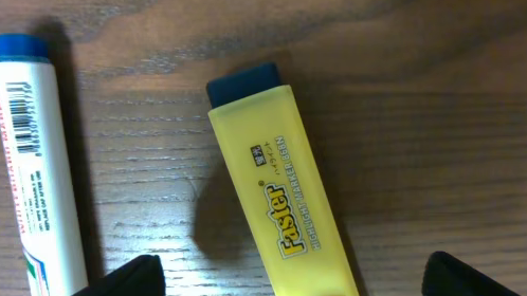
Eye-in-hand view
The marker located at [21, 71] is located 9.8 centimeters from the end effector's fingertips.
